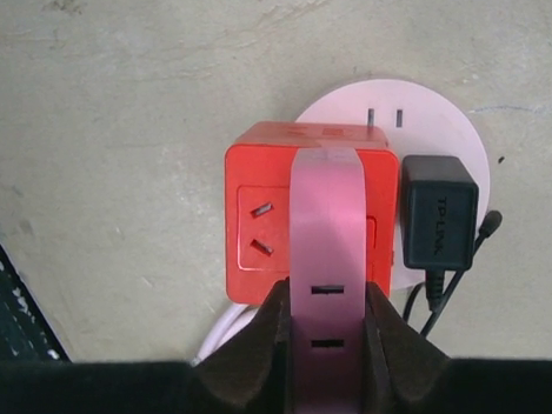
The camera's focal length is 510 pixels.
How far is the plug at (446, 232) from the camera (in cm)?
18.7
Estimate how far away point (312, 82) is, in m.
0.251
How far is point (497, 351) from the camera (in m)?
0.290
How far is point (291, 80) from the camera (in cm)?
25.1
